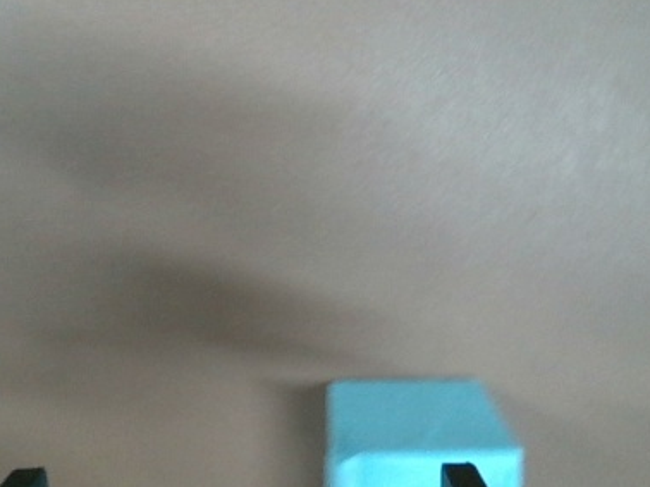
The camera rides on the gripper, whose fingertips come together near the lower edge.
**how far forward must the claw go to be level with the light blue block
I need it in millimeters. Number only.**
58

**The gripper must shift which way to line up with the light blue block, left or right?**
right

